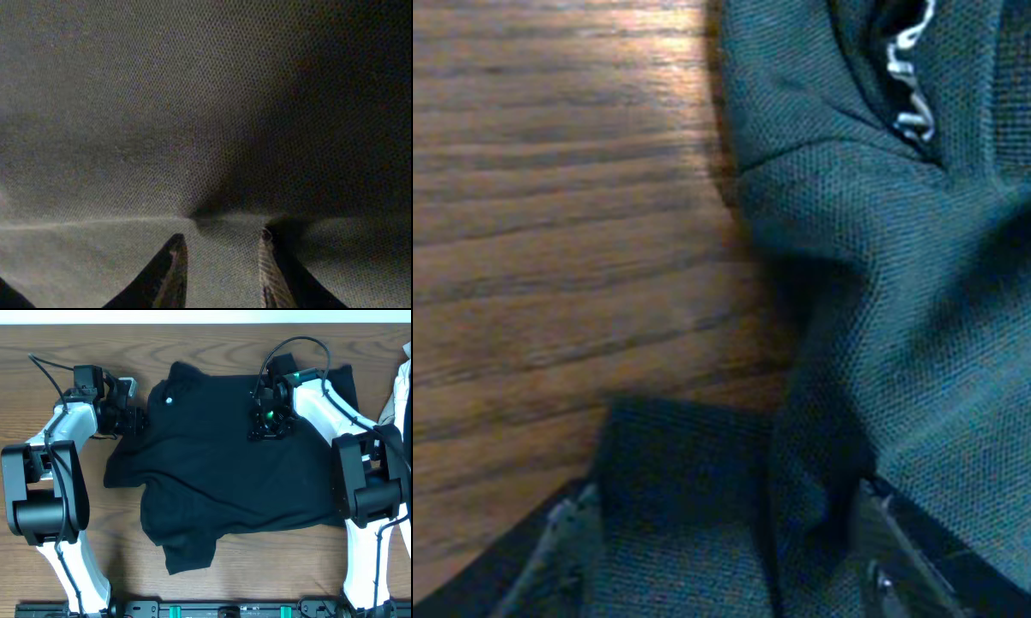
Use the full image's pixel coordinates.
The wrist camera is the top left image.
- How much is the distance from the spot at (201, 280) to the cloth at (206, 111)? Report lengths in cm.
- About 7.4 cm.
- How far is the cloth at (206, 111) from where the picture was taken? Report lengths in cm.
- About 8.5 cm from the camera.
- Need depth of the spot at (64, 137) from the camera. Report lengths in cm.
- It's roughly 11.8 cm from the lens.
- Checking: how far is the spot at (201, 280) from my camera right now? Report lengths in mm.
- Estimated at 117 mm.
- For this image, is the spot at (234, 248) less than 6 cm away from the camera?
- no
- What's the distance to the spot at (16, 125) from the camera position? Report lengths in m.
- It's 0.129 m away.
